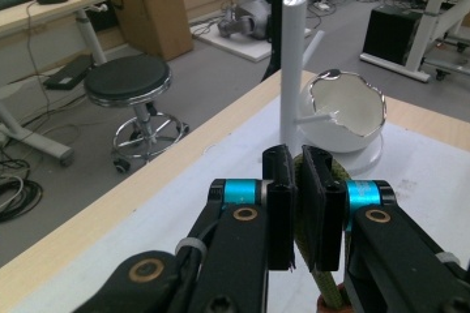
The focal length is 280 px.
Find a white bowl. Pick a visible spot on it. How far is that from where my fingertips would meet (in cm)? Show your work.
Where the fingertips would meet: pixel (292, 175), depth: about 11.4 cm
White bowl: pixel (340, 97), depth: about 46.8 cm
Forward = object depth - fingertip depth = 46.8 - 11.4 = 35.4 cm
Right of the fingertips: about 11.0 cm
Down from the fingertips: about -10.6 cm
Total distance = sqrt(forward^2 + right^2 + down^2) = sqrt(35.4^2 + 11.0^2 + (-10.6)^2) = 38.6 cm
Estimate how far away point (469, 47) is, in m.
2.19
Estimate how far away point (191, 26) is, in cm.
257.7
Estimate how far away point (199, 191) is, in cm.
42.0
